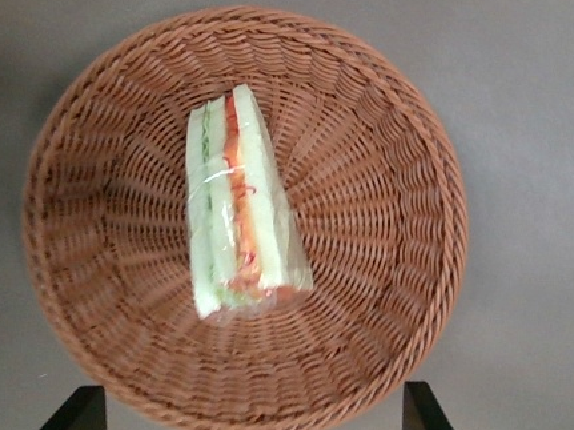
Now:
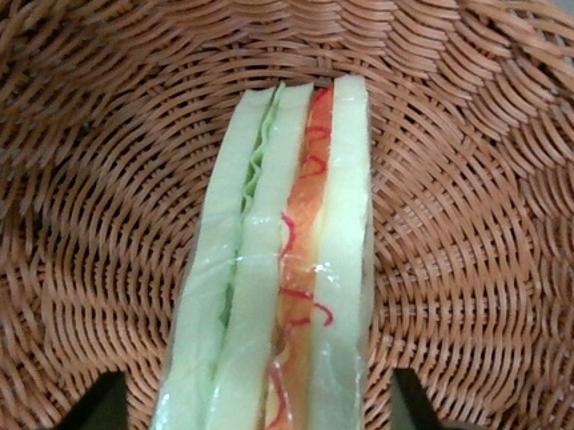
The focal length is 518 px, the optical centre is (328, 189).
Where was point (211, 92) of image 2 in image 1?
[175, 118]
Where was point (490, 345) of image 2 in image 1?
[372, 207]
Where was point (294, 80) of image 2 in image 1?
[216, 97]
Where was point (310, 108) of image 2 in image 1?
[226, 108]
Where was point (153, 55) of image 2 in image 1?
[139, 108]
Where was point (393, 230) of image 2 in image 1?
[294, 159]
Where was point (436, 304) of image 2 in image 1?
[331, 192]
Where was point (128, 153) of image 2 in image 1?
[141, 165]
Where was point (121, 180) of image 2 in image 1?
[142, 181]
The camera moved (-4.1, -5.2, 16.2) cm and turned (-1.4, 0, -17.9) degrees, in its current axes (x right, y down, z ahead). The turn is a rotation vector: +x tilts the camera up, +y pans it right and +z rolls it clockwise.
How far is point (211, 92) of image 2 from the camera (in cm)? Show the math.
In image 1: (175, 118)
Lens distortion: small
Without the rotation = (175, 118) rotated by (1.4, 0, 17.9) degrees = (206, 61)
Disparity in y = 61 − 92 = -31 px
Pixels from centre = 61 − 189 = -128 px
Depth = (focal length × move down − pixels from centre × move ahead) ÷ disparity = (518 × (-5.2) − (-128) × 16.2) ÷ (-31) = (-2693.6 − (-2073.6)) ÷ (-31) = -620 ÷ (-31) = 20.0 cm
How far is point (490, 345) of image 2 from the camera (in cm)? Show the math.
In image 1: (372, 207)
Lens distortion: small
Without the rotation = (372, 207) rotated by (1.4, 0, 17.9) degrees = (366, 207)
Disparity in y = 207 − 345 = -138 px
Pixels from centre = 207 − 189 = 18 px
Depth = (focal length × move down − pixels from centre × move ahead) ÷ disparity = (518 × (-5.2) − 18 × 16.2) ÷ (-138) = (-2693.6 − 291.6) ÷ (-138) = -2985.2 ÷ (-138) = 21.6 cm
